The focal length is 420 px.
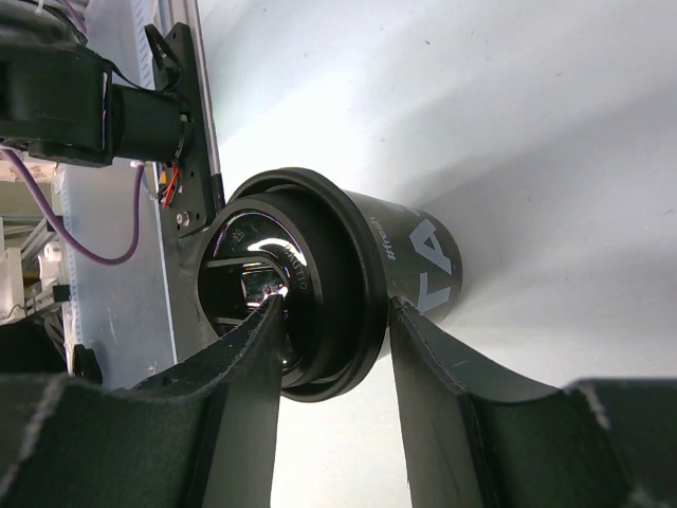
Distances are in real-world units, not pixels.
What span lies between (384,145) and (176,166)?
0.239m

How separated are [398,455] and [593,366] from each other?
0.126 metres

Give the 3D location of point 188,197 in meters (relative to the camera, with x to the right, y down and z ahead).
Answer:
(-0.146, -0.056, 0.390)

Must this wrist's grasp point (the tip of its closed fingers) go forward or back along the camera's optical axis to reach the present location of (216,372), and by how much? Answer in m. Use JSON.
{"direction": "back", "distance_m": 0.068}

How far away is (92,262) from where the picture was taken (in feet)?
2.009

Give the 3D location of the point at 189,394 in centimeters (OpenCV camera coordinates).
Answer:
(-2.4, 2.2, 6.4)

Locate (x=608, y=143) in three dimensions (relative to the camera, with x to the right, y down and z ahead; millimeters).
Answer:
(111, -47, 170)

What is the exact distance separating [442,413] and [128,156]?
37.7 centimetres

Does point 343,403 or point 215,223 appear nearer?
point 215,223

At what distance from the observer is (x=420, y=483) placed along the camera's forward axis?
0.298 feet

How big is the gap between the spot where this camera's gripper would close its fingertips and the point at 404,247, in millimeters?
40

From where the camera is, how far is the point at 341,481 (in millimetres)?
278

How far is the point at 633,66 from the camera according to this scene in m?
0.163

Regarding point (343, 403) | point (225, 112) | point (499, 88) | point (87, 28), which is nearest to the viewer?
point (499, 88)

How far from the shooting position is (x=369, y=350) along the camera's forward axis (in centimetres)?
14.4

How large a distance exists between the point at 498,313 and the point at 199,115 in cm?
31.4

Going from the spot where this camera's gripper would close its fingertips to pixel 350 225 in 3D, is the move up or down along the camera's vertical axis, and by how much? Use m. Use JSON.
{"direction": "up", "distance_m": 0.027}

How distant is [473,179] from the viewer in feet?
0.693

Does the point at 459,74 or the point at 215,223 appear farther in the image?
the point at 459,74

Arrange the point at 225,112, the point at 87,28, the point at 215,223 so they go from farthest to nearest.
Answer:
the point at 87,28, the point at 225,112, the point at 215,223

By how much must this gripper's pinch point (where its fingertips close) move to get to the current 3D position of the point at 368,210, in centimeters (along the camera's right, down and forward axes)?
(1.1, -3.5, 1.6)

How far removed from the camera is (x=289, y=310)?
0.481 ft

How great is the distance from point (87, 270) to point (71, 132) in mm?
396

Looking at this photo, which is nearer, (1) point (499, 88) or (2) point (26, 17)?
(1) point (499, 88)

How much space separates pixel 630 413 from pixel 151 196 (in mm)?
496

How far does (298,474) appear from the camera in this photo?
30.8cm

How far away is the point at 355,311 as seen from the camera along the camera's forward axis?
0.469 feet
